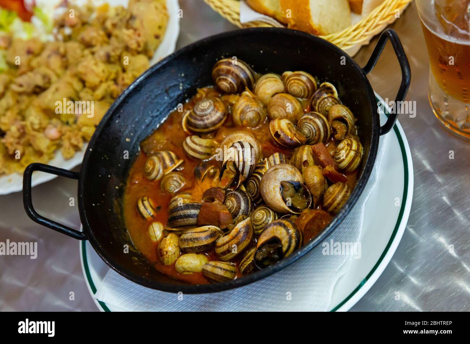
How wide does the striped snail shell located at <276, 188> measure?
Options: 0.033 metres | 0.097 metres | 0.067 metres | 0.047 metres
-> 0.033 metres
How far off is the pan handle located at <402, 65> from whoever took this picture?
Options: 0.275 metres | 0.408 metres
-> 0.408 metres
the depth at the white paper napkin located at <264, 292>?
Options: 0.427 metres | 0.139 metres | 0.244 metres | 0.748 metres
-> 0.427 metres
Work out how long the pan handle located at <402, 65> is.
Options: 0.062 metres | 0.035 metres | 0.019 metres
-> 0.062 metres
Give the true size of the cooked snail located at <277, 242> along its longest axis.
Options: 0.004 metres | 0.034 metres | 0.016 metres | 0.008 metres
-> 0.034 metres
